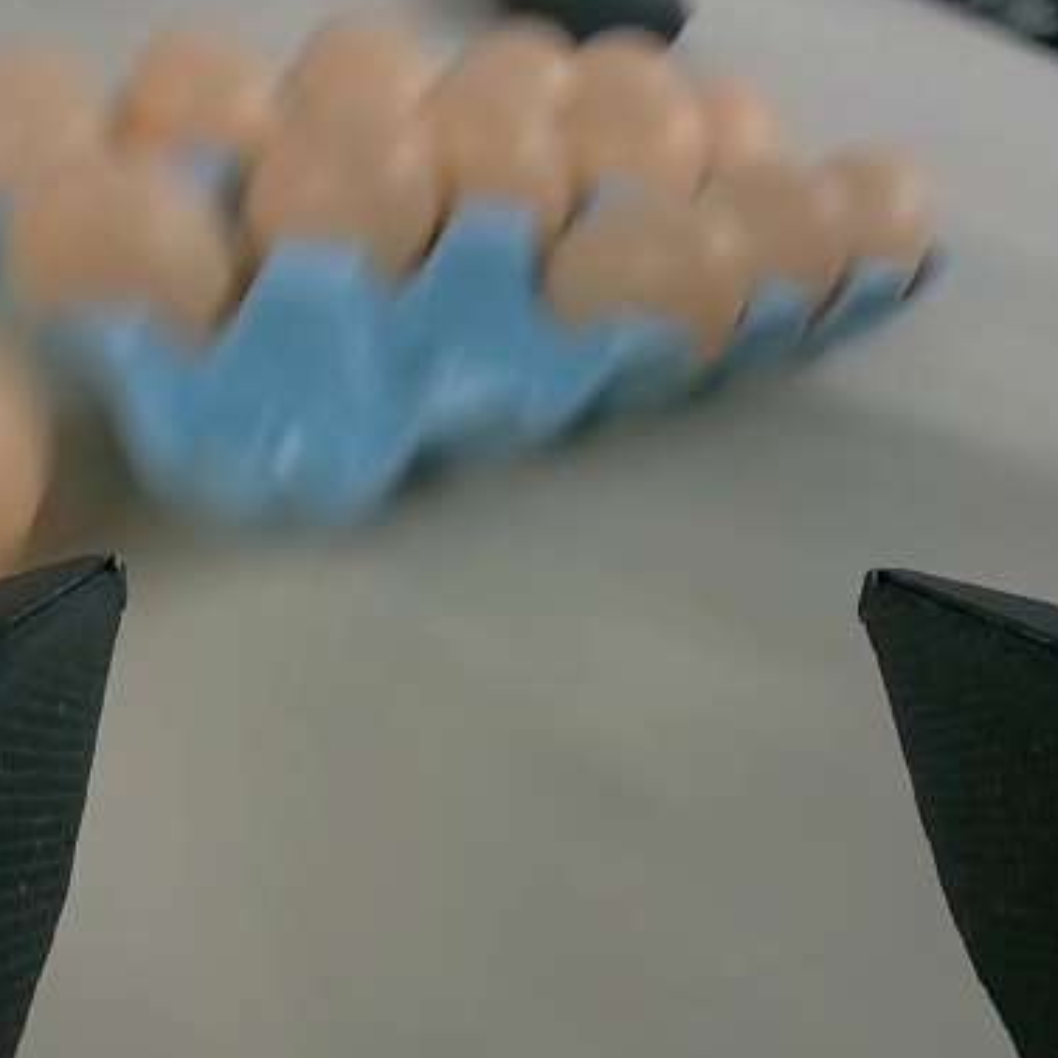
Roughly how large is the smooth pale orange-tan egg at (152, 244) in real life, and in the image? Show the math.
True span ~ 4.2 cm
Edge pixels: (10, 221), (238, 259)
Apparent span = sqrt((238 - 10)**2 + (259 - 221)**2) = 231 px
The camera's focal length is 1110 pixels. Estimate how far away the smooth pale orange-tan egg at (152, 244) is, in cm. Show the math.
Depth = focal length * true span / apparent span = 1110 * 4.2 / 231 = 20.2 cm
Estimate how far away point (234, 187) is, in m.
0.239
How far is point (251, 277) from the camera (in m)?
0.220
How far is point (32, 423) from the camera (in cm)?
17.1
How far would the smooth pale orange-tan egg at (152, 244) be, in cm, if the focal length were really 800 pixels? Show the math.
Depth = focal length * true span / apparent span = 800 * 4.2 / 231 = 14.5 cm
